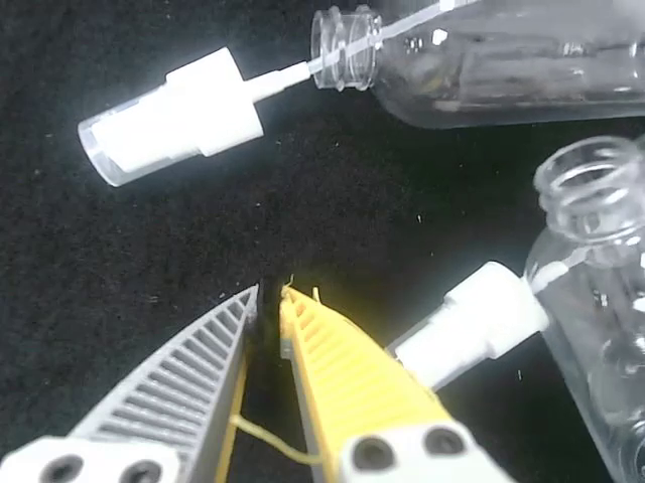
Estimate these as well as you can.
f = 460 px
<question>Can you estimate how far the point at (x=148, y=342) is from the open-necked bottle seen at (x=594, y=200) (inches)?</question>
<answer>roughly 4.6 inches</answer>
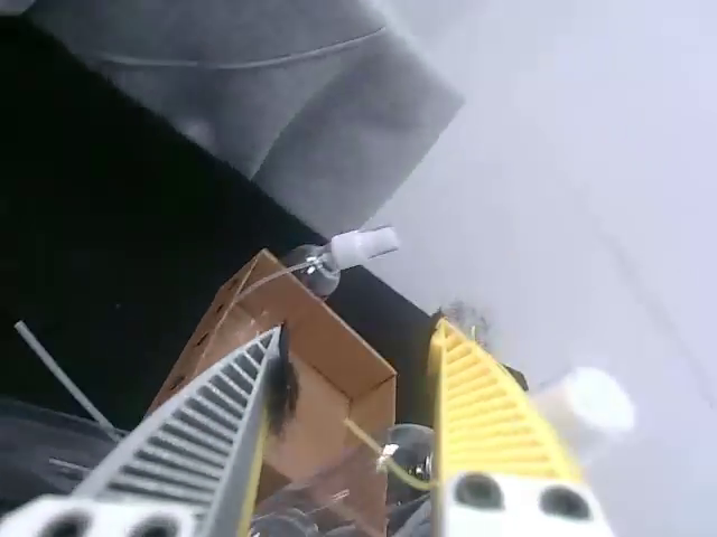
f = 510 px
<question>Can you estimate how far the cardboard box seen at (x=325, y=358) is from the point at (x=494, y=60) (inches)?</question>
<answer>roughly 29.5 inches</answer>
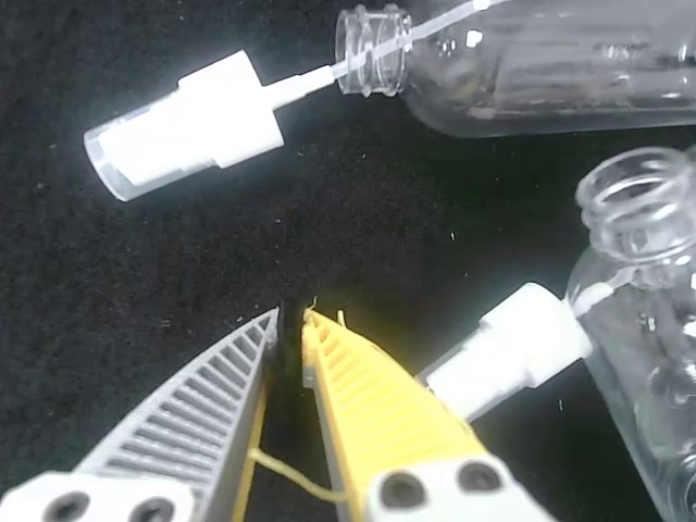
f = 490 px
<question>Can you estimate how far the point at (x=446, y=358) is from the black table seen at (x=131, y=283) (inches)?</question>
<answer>roughly 3.3 inches</answer>
